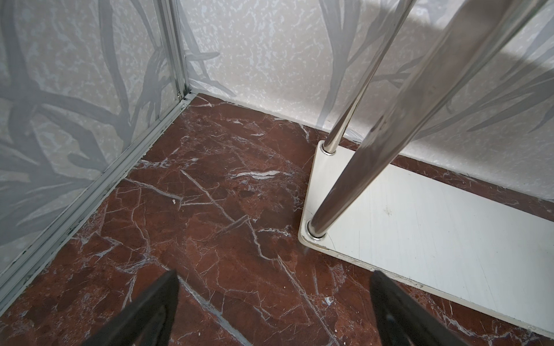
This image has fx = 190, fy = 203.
shift to point the gripper at the chrome post seen at column 487, row 22 - right by 90 mm / up by 104 mm
TCP to the chrome post seen at column 487, row 22 along tool axis - 36 mm
